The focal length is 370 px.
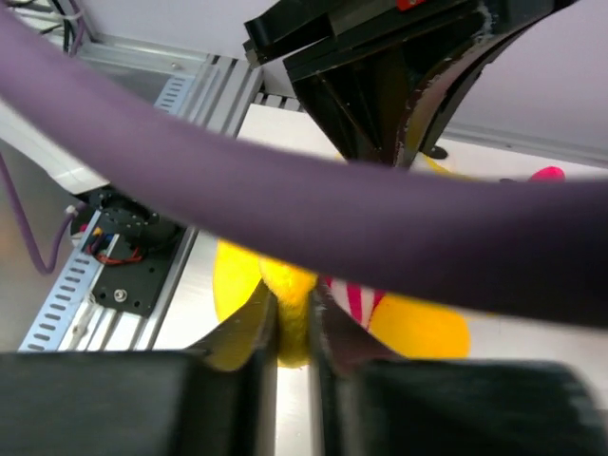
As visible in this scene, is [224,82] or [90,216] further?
[224,82]

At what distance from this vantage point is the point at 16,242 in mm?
438

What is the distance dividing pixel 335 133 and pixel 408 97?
0.055 metres

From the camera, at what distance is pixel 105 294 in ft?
1.324

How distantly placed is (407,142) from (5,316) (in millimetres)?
461

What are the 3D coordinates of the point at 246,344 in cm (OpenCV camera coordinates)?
(-1.2, 2.4, 8.0)

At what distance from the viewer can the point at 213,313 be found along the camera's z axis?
40.2cm

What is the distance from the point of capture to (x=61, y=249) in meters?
0.434

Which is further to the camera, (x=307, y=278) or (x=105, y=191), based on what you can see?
(x=105, y=191)

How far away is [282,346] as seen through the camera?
0.121 metres

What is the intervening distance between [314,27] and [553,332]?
41.7 cm

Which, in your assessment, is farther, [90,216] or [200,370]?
[90,216]

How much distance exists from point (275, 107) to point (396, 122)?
17.00 inches

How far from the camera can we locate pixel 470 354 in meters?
0.386

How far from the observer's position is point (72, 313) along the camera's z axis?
0.398m

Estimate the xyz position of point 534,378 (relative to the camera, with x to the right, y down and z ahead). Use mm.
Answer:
(21, 13, 33)

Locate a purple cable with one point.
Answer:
(313, 204)

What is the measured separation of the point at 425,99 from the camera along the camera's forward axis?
12.7 centimetres
